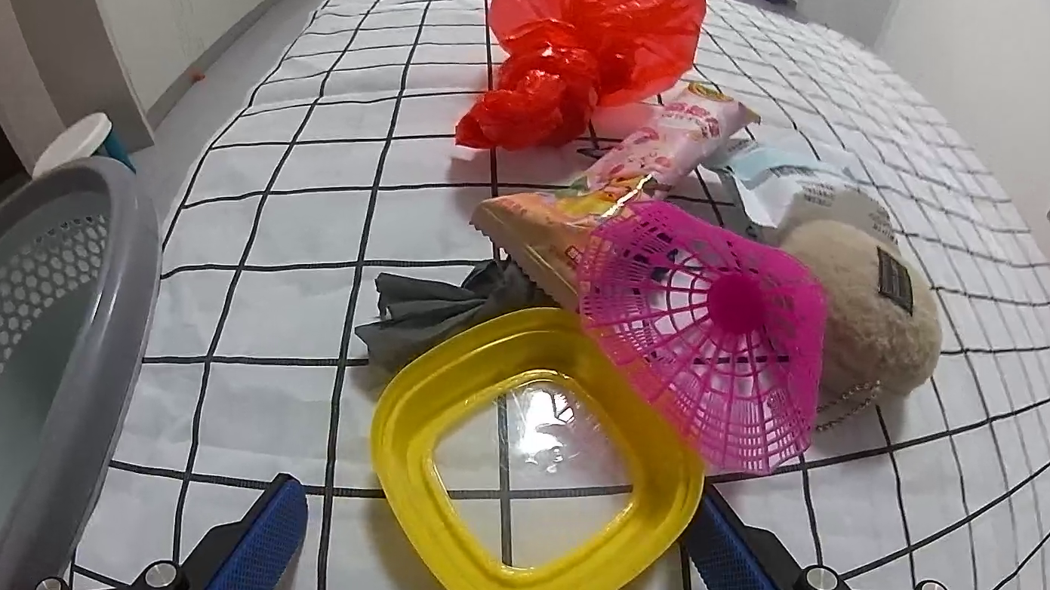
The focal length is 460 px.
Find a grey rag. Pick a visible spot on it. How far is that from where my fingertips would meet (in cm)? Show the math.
Where the fingertips would meet: at (492, 469), depth ≈ 13.1 cm
Grey rag: at (432, 313), depth ≈ 12.9 cm
Ahead = object depth − fingertip depth = 12.9 − 13.1 = -0.2 cm
Right of the fingertips ≈ -1.7 cm
Down from the fingertips ≈ -4.5 cm
Total distance = √(ahead² + right² + down²) = √((-0.2)² + (-1.7)² + (-4.5)²) = 4.8 cm
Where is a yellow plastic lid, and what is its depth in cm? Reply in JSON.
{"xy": [531, 471], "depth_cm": 11.9}
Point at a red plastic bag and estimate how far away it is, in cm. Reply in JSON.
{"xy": [589, 33], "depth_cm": 15.9}
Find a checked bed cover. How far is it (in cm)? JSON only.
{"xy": [265, 327], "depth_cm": 13.9}
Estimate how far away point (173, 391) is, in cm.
12.6
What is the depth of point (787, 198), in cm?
13.0
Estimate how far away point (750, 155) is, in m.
0.148
